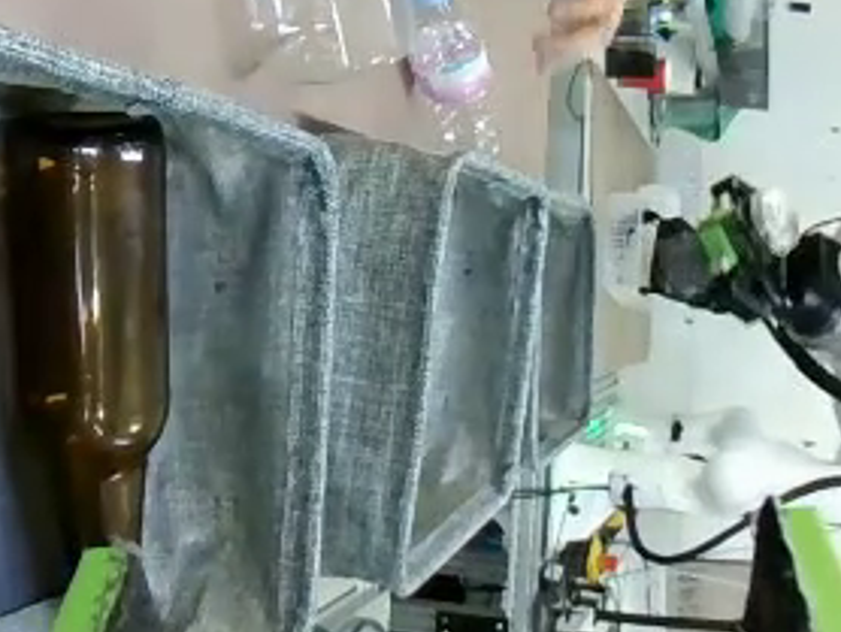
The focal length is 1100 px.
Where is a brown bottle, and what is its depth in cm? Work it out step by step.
Location: (83, 170)
Opposite edges: (15, 330), (163, 328)
Size in pixels = √((163 - 15)² + (330 - 328)²) = 148 px
Actual size ≈ 5.3 cm
Distance from the camera = focal length · actual size / size in pixels = 1100 · 5.3 / 148 = 39.4 cm
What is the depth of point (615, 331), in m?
2.471
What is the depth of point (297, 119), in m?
0.603
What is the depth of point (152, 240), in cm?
38.5
